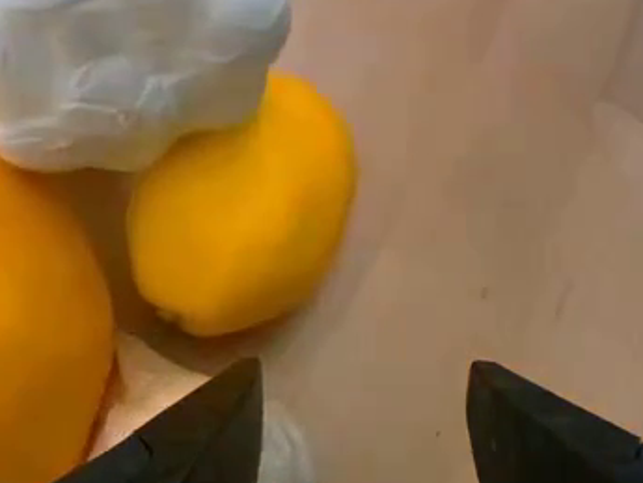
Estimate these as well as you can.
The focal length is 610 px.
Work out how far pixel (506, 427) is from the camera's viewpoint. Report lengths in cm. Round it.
8 centimeters
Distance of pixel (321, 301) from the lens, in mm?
159 millimeters
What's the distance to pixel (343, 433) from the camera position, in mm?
146 millimeters
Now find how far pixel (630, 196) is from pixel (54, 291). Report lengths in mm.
182 millimeters
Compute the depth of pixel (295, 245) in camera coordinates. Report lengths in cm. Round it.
13 centimeters
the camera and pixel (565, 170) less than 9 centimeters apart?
no
